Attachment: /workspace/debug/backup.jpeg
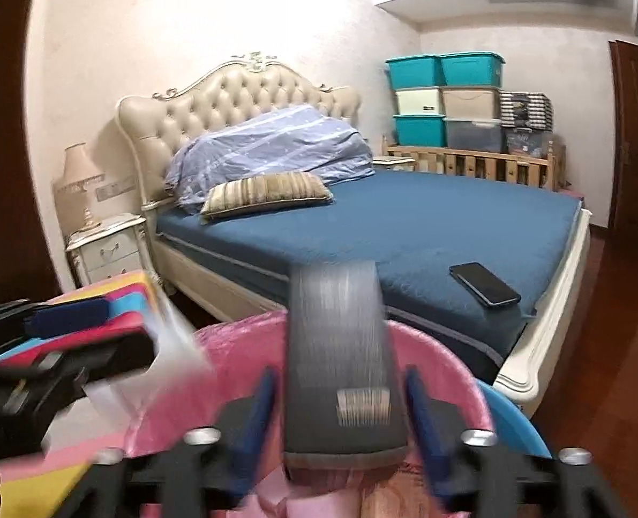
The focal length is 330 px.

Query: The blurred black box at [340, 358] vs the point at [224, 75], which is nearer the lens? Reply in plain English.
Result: The blurred black box at [340, 358] is nearer.
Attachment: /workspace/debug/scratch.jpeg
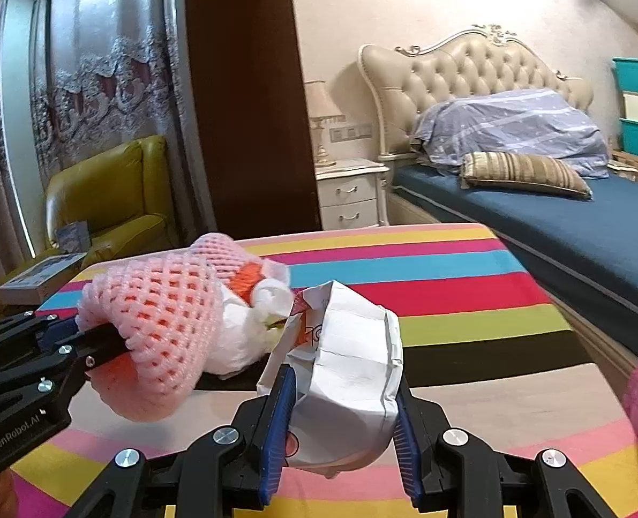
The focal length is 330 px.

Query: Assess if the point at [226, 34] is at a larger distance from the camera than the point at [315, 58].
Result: nope
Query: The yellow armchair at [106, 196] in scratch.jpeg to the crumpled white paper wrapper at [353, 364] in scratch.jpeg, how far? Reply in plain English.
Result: 177.6 cm or so.
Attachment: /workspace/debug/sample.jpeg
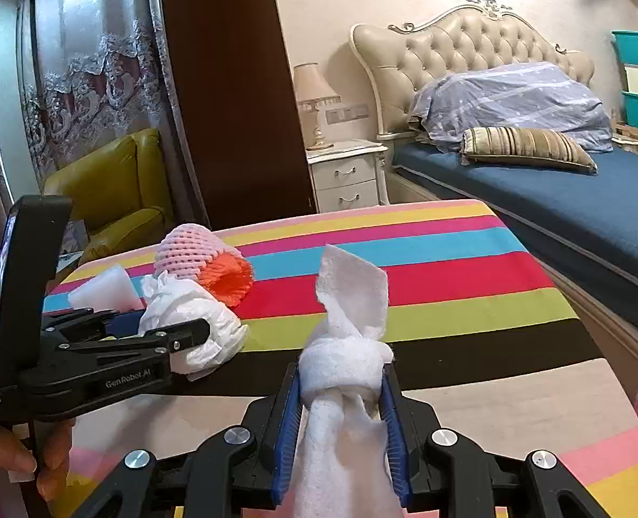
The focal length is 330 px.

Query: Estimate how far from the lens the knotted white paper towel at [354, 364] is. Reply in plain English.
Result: 10.5 cm, roughly.
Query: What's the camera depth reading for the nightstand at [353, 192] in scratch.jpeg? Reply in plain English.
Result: The camera is 169.8 cm from the nightstand at [353, 192] in scratch.jpeg.
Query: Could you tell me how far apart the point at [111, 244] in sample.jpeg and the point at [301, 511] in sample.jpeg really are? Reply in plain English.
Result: Close to 120.0 cm.
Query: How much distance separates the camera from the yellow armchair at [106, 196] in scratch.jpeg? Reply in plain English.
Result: The depth is 143.6 cm.
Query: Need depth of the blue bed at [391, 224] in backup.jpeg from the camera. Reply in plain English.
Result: 104.1 cm from the camera.
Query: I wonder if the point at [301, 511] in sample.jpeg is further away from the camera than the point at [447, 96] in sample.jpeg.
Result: nope
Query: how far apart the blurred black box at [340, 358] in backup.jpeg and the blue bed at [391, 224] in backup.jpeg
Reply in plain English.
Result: I get 97.3 cm.
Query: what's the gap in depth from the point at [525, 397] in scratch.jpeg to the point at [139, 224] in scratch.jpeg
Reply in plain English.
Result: Estimated 110.3 cm.
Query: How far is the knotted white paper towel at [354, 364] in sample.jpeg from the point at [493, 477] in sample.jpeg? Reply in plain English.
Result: Straight line: 5.8 cm.
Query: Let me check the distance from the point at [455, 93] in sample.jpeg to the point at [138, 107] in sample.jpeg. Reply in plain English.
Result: I'd say 171.4 cm.
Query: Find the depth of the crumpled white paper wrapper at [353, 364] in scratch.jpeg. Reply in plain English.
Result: I'd estimate 10.0 cm.
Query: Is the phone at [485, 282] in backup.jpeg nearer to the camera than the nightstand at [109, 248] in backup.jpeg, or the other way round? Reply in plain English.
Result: It looks like the phone is nearer.
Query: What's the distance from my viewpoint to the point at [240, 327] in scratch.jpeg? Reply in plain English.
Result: Depth: 24.2 cm.
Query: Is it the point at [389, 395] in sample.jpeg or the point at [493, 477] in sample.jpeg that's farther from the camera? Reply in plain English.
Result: The point at [389, 395] in sample.jpeg sits farther back.
